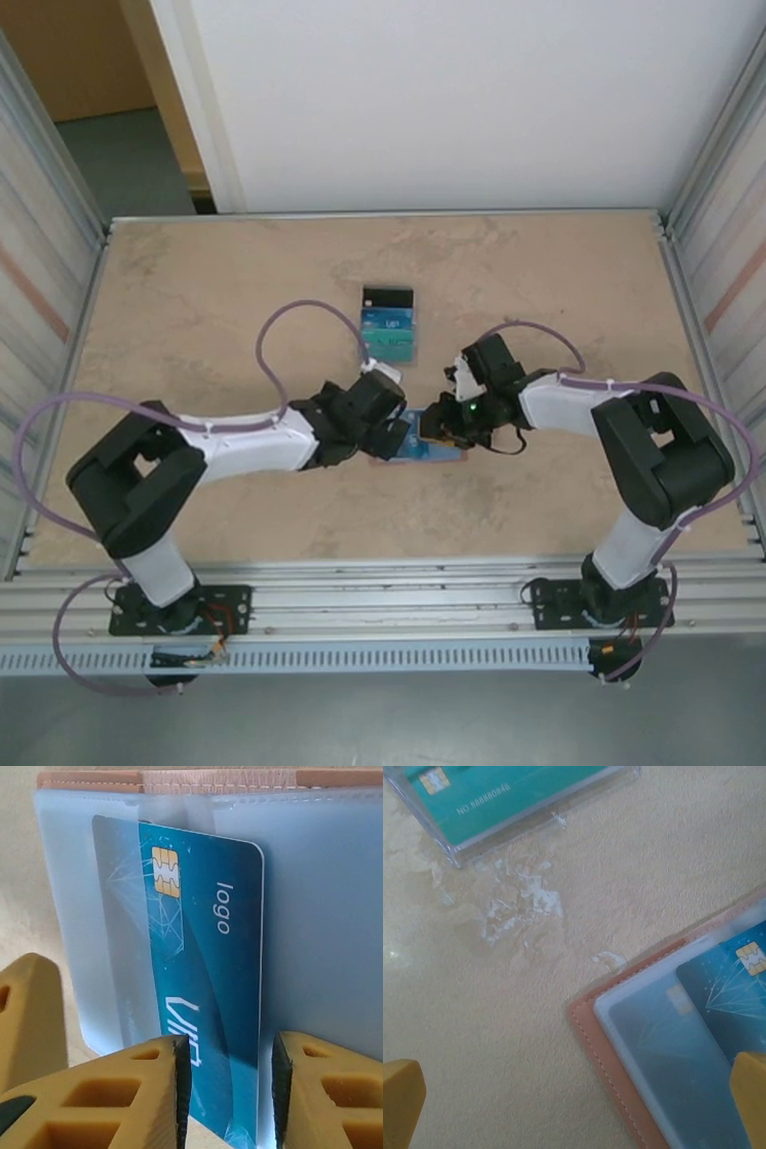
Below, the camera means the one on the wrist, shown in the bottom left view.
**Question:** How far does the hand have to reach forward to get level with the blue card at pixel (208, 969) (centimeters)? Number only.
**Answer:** 0.8

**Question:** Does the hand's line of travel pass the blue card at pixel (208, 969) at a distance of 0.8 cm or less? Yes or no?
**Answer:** No

